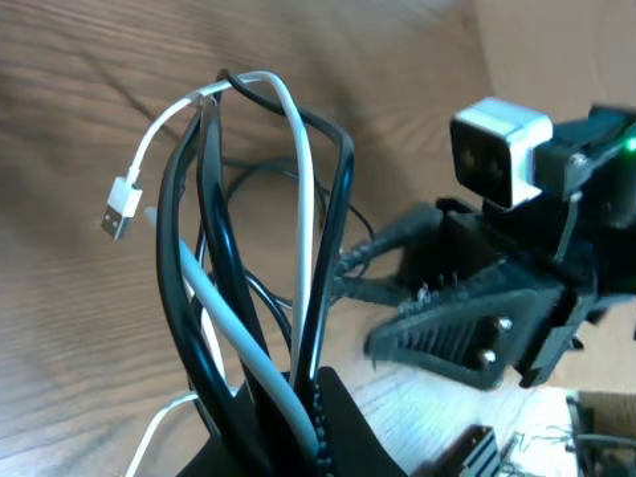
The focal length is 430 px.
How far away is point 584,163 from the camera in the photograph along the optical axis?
0.190 meters

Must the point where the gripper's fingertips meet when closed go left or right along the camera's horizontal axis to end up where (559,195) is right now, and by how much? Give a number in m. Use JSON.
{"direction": "right", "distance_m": 0.114}

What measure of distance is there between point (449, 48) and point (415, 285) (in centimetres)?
63.4

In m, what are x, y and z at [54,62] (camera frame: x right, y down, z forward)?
(-0.171, -0.114, 0.268)

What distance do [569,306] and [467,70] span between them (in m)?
0.690

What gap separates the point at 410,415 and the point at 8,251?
42.6 cm

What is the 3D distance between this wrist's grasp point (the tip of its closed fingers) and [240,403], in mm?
23

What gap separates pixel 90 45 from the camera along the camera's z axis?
287 millimetres

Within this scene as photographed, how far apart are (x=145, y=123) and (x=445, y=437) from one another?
1.615 ft

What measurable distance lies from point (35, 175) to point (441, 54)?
657mm

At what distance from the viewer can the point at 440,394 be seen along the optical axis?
0.545 metres

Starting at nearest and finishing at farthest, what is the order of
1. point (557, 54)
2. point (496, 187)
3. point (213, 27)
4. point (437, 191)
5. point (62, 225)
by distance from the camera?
point (496, 187), point (62, 225), point (213, 27), point (437, 191), point (557, 54)

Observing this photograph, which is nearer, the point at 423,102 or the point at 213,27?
the point at 213,27

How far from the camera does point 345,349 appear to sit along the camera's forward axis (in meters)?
0.428

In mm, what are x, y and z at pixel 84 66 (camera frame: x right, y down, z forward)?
(-159, -116, 282)

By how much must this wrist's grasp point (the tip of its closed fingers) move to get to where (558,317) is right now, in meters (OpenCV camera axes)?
(0.118, 0.003, 0.112)

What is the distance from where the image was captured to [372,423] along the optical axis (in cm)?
44.0

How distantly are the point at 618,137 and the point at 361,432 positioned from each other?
20.1 cm

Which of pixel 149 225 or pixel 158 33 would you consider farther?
pixel 158 33

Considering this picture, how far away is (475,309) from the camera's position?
0.195 m

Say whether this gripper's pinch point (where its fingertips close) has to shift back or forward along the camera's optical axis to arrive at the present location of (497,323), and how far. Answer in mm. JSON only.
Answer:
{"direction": "forward", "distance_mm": 104}

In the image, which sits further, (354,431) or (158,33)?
(158,33)

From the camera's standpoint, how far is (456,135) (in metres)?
0.216

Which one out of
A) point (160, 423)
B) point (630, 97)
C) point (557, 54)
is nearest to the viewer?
point (160, 423)

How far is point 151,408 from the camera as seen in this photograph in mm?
279

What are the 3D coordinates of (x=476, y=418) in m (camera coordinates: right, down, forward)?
(0.217, 0.247, 0.602)

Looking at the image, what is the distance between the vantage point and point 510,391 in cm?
70.1
